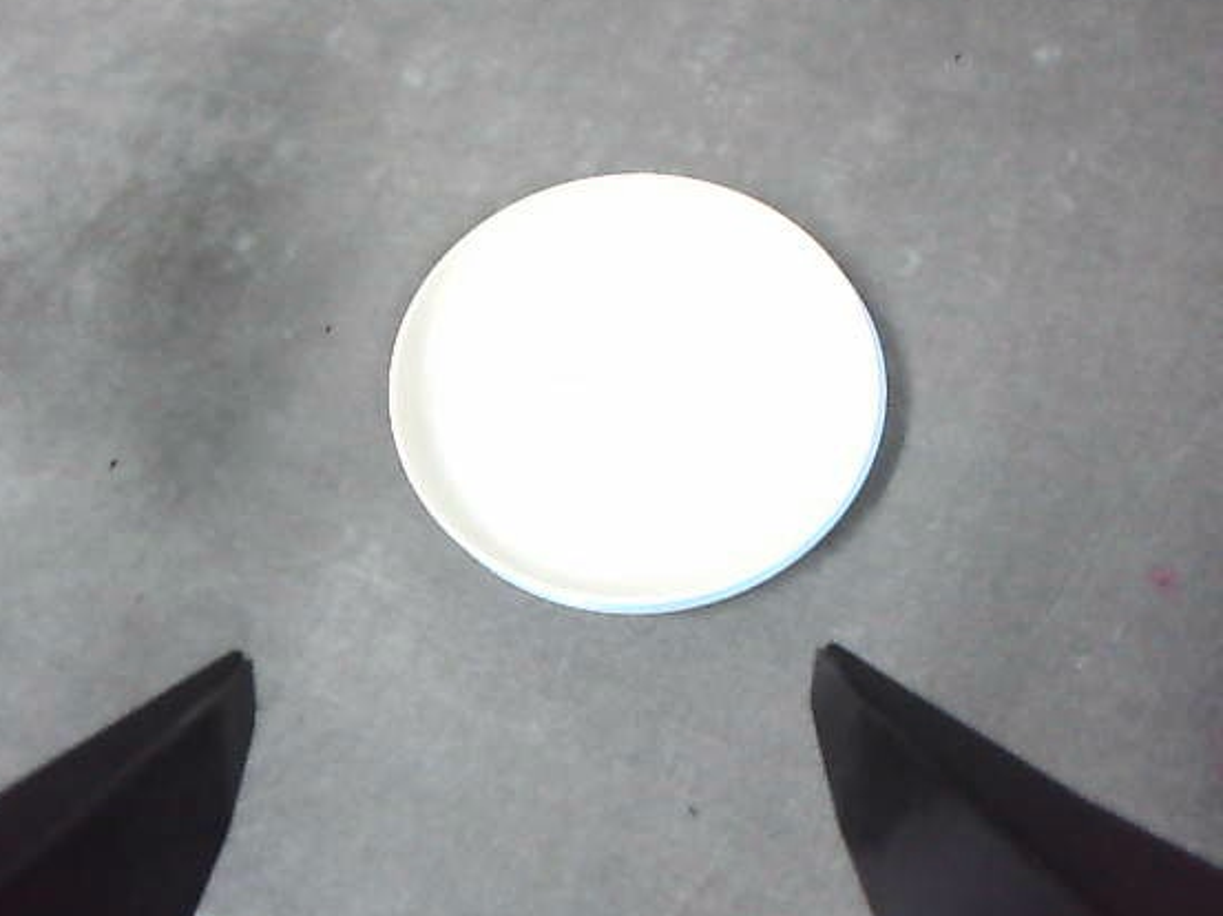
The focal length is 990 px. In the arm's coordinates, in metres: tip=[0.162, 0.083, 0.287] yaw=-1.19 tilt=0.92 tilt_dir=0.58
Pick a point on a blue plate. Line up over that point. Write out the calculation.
Blue plate: pixel (872, 445)
Going straight down, the gripper lands at: (721, 905)
Gap right in the image: about 0.075 m
Gap up in the image: about 0.162 m
Image right, in the arm's axes = (cos(yaw), sin(yaw)) = (cos(-1.19), sin(-1.19)) = (0.372, -0.928)
Image up, in the arm's axes = (-sin(yaw), cos(yaw)) = (0.928, 0.372)
Move = gap right * image right + gap up * image up = 0.075 * (0.372, -0.928) + 0.162 * (0.928, 0.372) = (0.178, -0.009) m
New position = tip + move = (0.162, 0.083) + (0.178, -0.009) = (0.340, 0.074) m
Length of the move = sqrt(0.178^2 + (-0.009)^2) = 0.178 m
Lined up before moving (within 0.02 m)? 0.178 >= 0.02, so no
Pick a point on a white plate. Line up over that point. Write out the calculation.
White plate: pixel (638, 390)
Going straight down, the gripper lands at: (721, 905)
Gap right in the image: about -0.017 m
Gap up in the image: about 0.207 m
Image right, in the arm's axes = (cos(yaw), sin(yaw)) = (cos(-1.19), sin(-1.19)) = (0.372, -0.928)
Image up, in the arm's axes = (-sin(yaw), cos(yaw)) = (0.928, 0.372)
Move = gap right * image right + gap up * image up = -0.017 * (0.372, -0.928) + 0.207 * (0.928, 0.372) = (0.186, 0.093) m
New position = tip + move = (0.162, 0.083) + (0.186, 0.093) = (0.348, 0.176) m
Length of the move = sqrt(0.186^2 + 0.093^2) = 0.208 m
Lined up before moving (within 0.02 m)? 0.208 >= 0.02, so no
